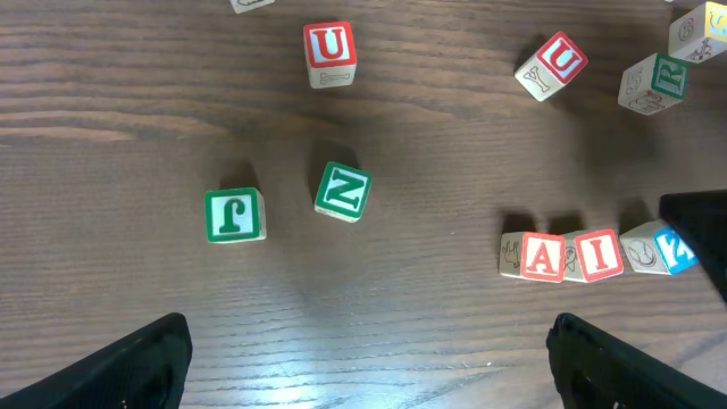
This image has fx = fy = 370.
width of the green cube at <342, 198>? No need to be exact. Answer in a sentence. To grasp the green cube at <342, 198>, the gripper must open about 3 centimetres.
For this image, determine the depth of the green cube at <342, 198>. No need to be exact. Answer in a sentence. The estimated depth of the green cube at <342, 198> from the camera is 22 centimetres.
